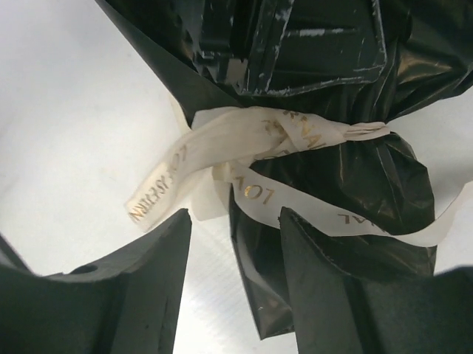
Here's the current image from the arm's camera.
Input: If one arm comes in from the left edge of the photo and another from the right, which arm is nearer to the wrapping at (x=347, y=177), left or right? Return JSON.
Output: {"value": "right"}
Input: To keep clear of the wrapping at (x=347, y=177), which way should the gripper head, left or right, from the camera's view? Return JSON.
Output: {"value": "left"}
